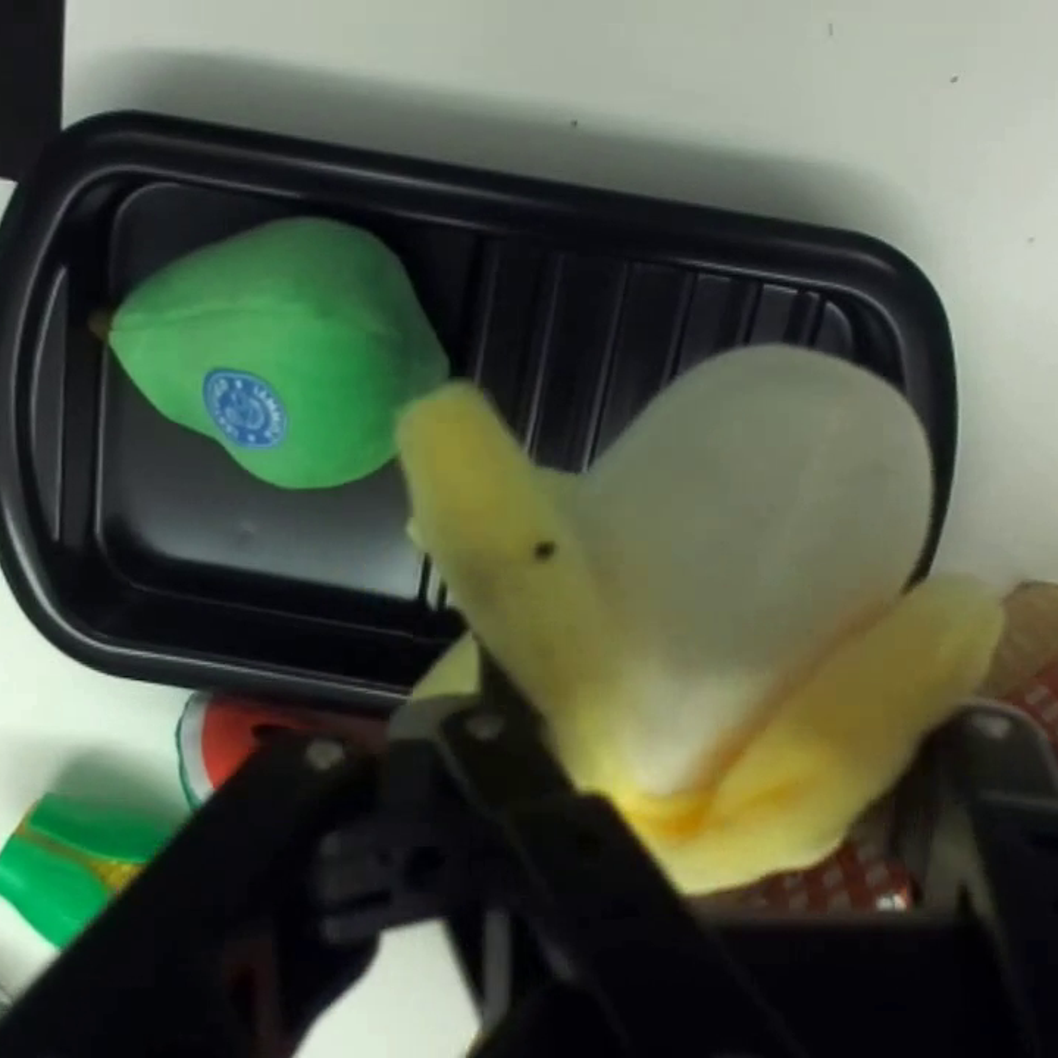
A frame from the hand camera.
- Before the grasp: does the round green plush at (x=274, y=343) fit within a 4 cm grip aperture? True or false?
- False
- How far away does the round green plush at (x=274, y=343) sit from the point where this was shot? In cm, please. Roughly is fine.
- Around 24 cm
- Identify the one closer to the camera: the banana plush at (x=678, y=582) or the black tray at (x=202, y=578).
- The banana plush
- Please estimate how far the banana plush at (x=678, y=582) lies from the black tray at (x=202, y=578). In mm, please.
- Around 216 mm
